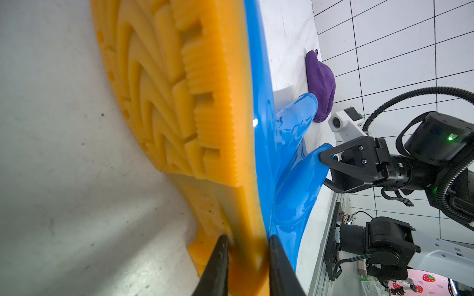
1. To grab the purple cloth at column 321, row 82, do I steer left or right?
Right.
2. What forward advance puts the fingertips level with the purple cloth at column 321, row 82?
338 millimetres.
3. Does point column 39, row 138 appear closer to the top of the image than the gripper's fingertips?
Yes.
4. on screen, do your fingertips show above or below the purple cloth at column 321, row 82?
The fingertips appear below the purple cloth at column 321, row 82 in the image.
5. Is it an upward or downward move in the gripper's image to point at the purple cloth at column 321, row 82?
Head up to aim at the purple cloth at column 321, row 82.
